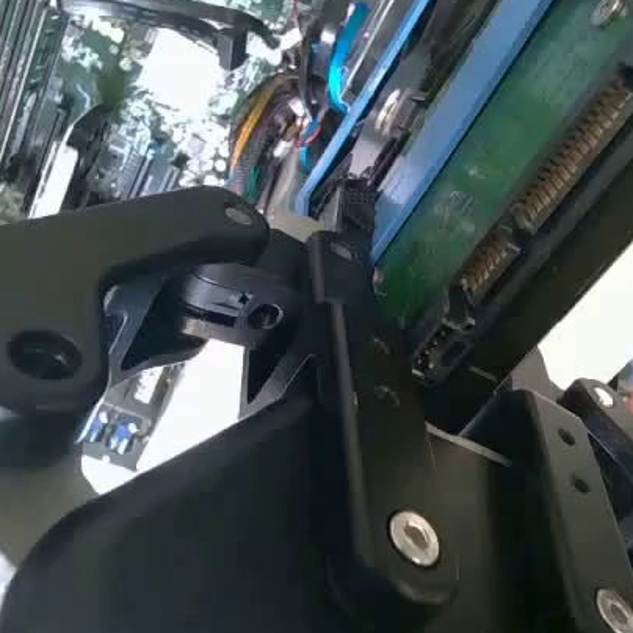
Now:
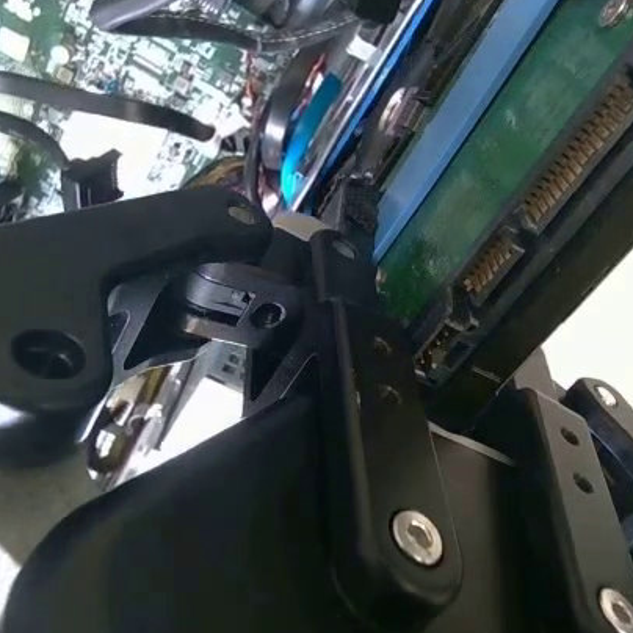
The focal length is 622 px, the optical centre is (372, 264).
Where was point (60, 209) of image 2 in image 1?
[136, 132]
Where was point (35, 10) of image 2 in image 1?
out of view
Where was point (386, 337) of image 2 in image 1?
on the gripper
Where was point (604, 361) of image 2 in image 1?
hidden
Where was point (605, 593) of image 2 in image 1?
on the gripper
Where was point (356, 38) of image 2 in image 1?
out of view
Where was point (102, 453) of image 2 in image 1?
hidden
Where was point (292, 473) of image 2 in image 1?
on the gripper
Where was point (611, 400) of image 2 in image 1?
on the gripper
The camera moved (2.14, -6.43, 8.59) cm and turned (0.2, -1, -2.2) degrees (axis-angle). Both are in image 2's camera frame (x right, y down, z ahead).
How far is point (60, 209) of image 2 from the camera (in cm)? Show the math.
In image 1: (136, 132)
Lens distortion: small
Corrected for the turn = (136, 132) rotated by (-0.2, 1, 2.2) degrees = (154, 126)
Shift in x = 154 - 60 = 94 px
Pixels from centre = 154 - 372 = -218 px
Depth = (focal length * move right - pixels from centre * move ahead) / shift = (622 * 2.14 - (-218) * 8.59) / 94 = (1331.08 - (-1872.62)) / 94 = 3203.7 / 94 = 34.1 cm
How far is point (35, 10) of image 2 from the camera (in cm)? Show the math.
In image 1: out of view, so can't triangulate
Estimated depth: about 29.0 cm
